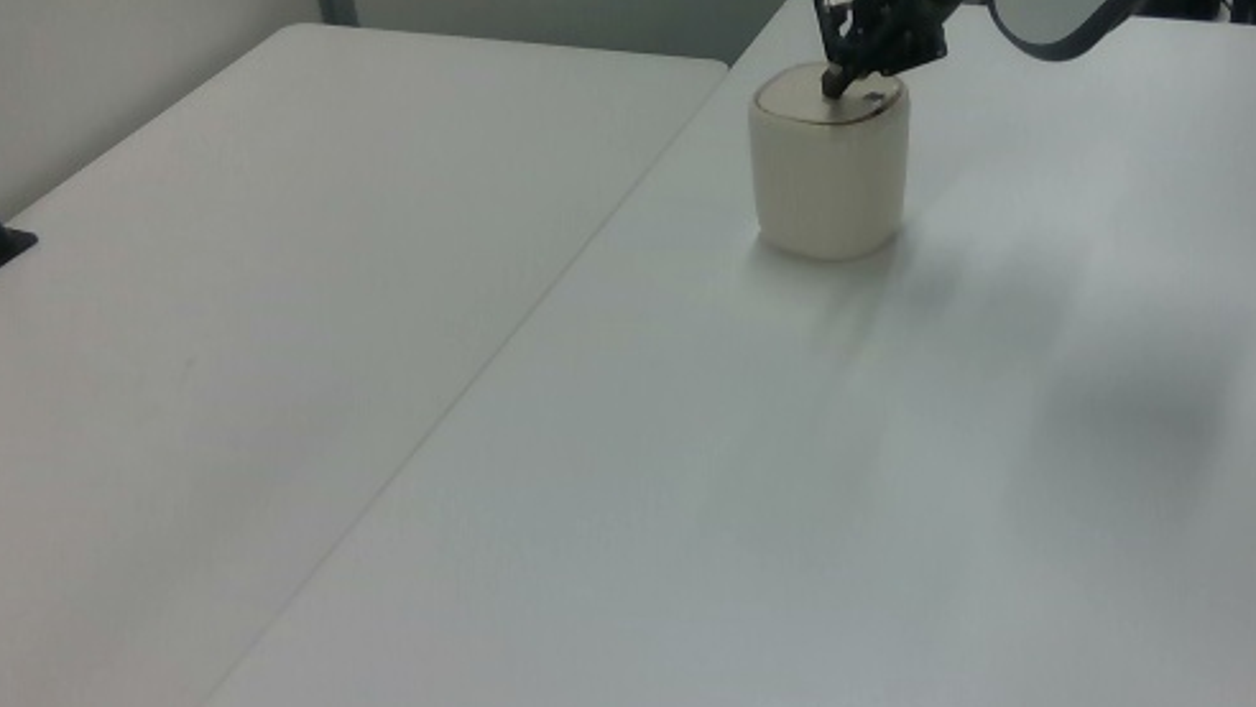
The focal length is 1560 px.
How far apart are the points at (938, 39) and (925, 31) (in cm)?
2.4
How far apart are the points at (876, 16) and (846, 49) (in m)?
0.05
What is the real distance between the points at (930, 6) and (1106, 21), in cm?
20.4
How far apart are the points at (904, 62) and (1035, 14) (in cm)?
26.8
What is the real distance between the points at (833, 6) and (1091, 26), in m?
0.27
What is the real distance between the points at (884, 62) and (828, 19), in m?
0.09
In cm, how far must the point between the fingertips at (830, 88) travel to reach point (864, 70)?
4.5
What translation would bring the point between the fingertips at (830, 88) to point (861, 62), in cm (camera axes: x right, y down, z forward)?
2.3, -1.3, -3.9
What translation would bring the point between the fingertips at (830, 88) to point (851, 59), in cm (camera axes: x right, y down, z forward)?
1.3, -1.3, -5.0
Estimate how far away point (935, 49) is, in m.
1.30
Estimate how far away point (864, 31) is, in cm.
127.3
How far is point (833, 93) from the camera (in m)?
1.34
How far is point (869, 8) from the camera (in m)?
1.25
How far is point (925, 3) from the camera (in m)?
1.21
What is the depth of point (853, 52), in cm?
128.9
